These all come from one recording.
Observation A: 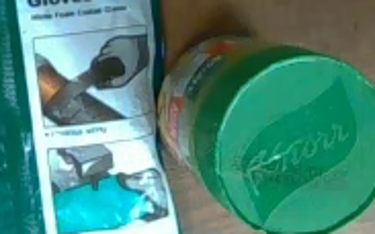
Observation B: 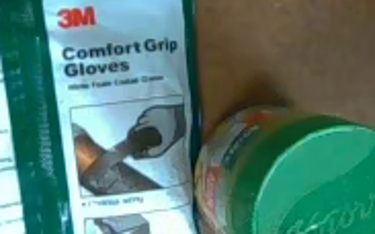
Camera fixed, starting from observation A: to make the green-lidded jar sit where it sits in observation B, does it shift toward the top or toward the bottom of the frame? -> toward the bottom
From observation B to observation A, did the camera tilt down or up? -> down
